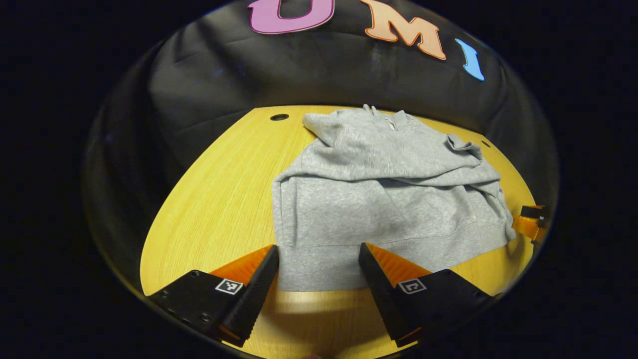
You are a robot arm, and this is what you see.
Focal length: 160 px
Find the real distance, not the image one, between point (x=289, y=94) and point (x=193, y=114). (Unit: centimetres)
37.2
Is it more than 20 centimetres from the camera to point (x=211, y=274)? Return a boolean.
False
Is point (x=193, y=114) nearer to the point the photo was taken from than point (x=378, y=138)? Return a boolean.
False
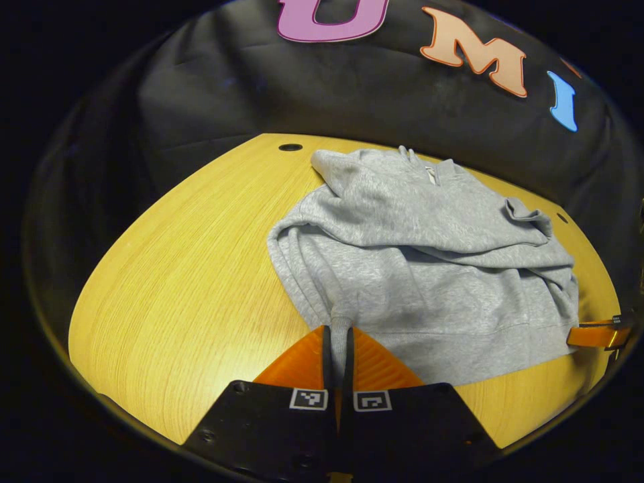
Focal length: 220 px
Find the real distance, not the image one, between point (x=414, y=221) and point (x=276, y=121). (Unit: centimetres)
48.1
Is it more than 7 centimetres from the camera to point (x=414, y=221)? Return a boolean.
True
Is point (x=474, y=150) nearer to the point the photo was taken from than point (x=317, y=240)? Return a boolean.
False
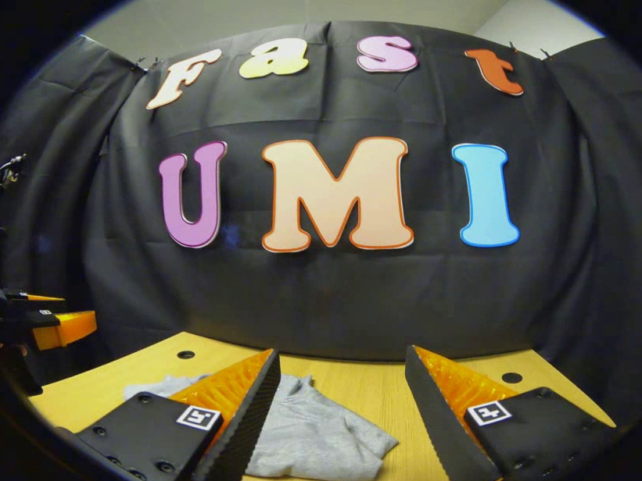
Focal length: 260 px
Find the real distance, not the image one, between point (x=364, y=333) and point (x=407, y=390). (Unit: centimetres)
19.2
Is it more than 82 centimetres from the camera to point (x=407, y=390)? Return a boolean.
False
